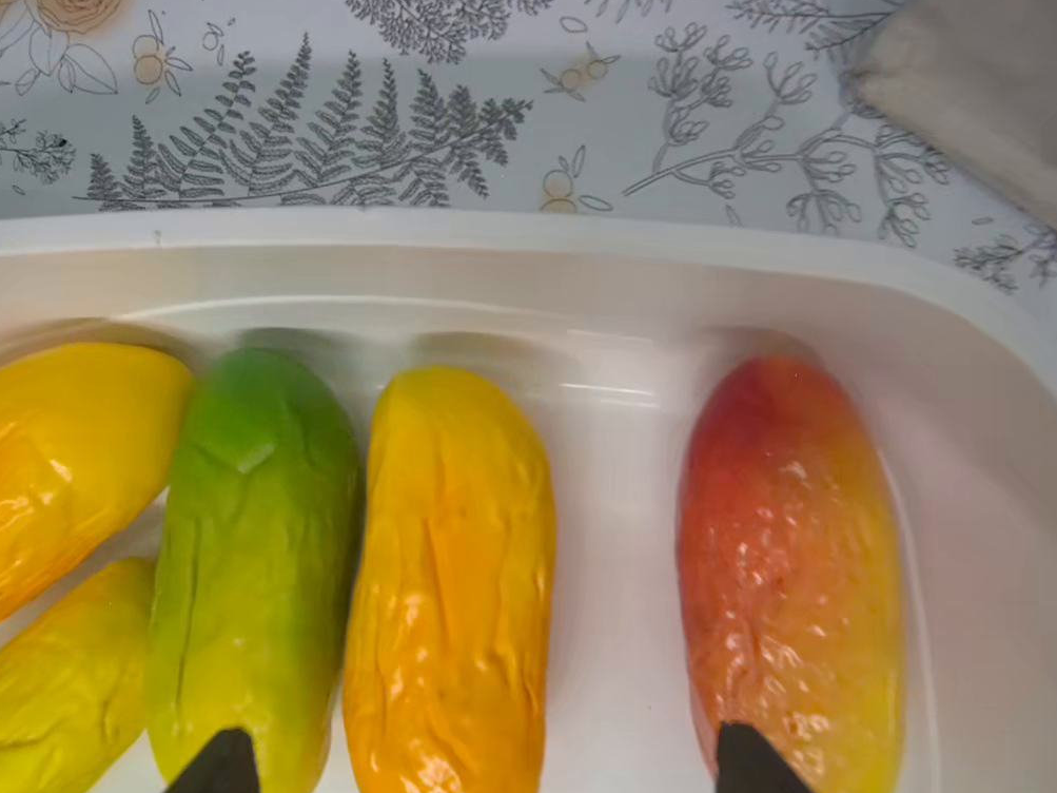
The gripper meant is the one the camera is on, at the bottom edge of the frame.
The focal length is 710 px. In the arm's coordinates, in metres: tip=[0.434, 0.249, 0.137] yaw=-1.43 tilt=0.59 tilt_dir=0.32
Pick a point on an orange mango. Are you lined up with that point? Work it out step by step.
Orange mango: pixel (448, 631)
Spot straight below the gripper: (517, 624)
Error right in the picture ≈ -0.016 m
Error up in the picture ≈ -0.001 m
Picture right, in the arm's axes = (cos(yaw), sin(yaw)) = (cos(-1.43), sin(-1.43)) = (0.140, -0.990)
Picture up, in the arm's axes = (-sin(yaw), cos(yaw)) = (0.990, 0.140)
Move = error right × picture right + error up × picture up = -0.016 × (0.140, -0.990) + (-0.001) × (0.990, 0.140) = (-0.003, 0.016) m
Goal = tip + move = (0.434, 0.249) + (-0.003, 0.016) = (0.431, 0.265) m
Distance to move = √((-0.003)² + 0.016²) = 0.016 m
Lined up (within 0.02 m)? 0.016 < 0.02, so yes
